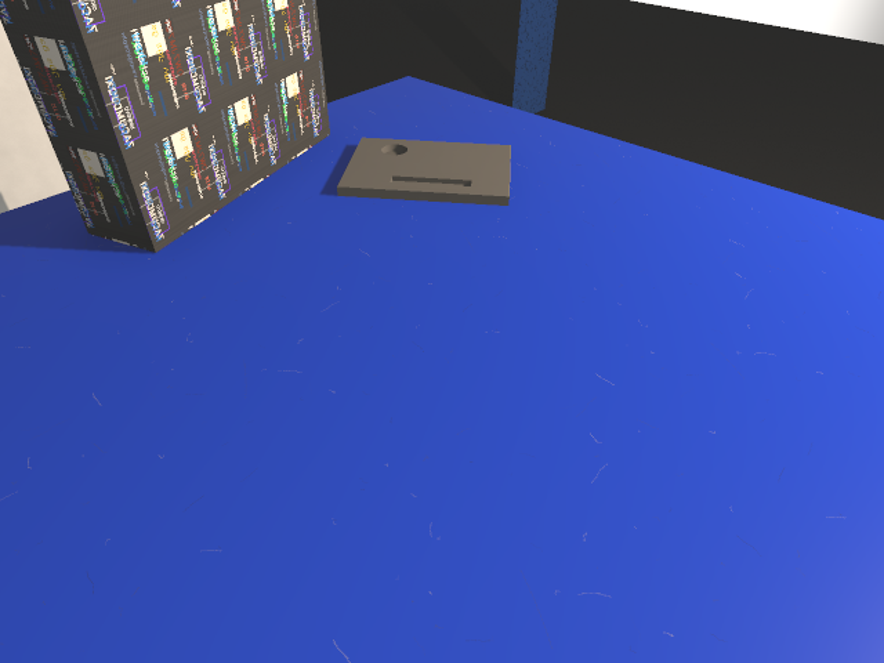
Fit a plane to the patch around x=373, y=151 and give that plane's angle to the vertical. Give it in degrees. 90
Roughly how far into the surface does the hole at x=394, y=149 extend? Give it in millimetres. 6
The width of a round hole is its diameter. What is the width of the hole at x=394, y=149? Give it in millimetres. 22
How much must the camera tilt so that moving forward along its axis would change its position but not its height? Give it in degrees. 40
